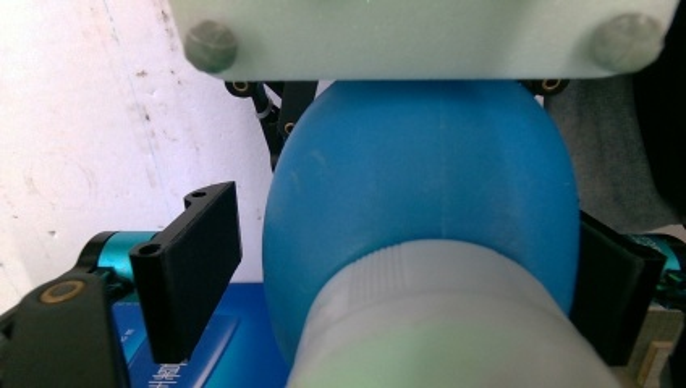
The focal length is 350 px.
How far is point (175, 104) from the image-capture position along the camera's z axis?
262 mm

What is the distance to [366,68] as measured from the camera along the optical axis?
1.88 inches

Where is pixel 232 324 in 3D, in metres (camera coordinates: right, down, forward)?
(-0.084, 0.099, 0.266)

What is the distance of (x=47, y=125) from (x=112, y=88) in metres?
0.065

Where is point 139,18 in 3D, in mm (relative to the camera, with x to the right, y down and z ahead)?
(-141, -122, 241)

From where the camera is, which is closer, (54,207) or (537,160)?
(537,160)

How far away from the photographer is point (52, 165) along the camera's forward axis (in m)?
0.285

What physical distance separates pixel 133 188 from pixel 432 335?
0.313 metres

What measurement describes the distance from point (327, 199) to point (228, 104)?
0.219 metres

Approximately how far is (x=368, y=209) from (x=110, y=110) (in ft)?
0.920

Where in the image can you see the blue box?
(194,364)

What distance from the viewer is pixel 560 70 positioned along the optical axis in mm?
47

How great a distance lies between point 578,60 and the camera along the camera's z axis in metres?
0.046

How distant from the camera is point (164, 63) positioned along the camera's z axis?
0.825 feet

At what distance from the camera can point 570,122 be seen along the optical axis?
1.139 feet

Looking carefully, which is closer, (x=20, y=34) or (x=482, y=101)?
(x=482, y=101)

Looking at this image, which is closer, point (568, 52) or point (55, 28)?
point (568, 52)

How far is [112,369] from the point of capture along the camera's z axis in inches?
1.82
